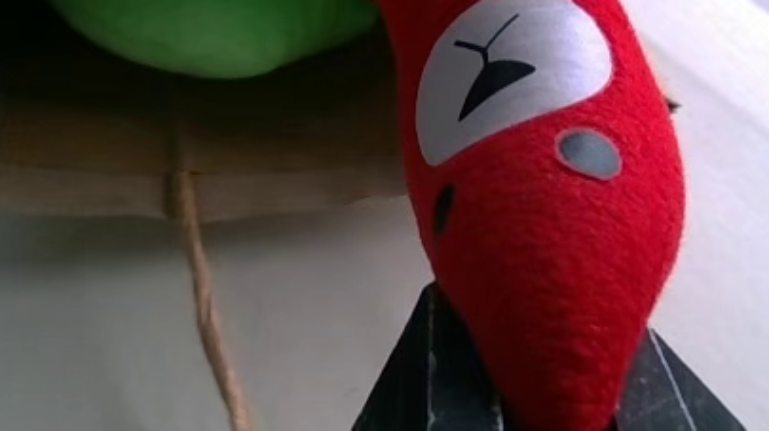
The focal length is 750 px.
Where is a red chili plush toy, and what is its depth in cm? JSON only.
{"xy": [538, 139], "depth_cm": 7.2}
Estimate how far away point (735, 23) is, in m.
0.27
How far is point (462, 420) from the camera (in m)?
0.06
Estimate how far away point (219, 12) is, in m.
0.16
